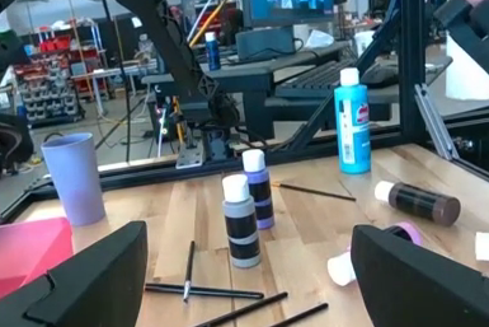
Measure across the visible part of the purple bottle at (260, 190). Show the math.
Actual span ≈ 10.0 cm
Edges: (251, 150), (269, 226)
Span in the image = sqrt((269 - 251)^2 + (226 - 150)^2) = 78 px
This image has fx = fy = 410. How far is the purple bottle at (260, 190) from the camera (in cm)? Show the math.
Depth = focal length * actual span / span in the image = 410 * 10.0 / 78 = 52.6 cm
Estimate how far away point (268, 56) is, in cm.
110.9
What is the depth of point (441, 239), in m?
0.430
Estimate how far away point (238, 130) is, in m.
0.833
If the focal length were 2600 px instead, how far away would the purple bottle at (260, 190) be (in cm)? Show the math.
Depth = focal length * actual span / span in the image = 2600 * 10.0 / 78 = 333.3 cm
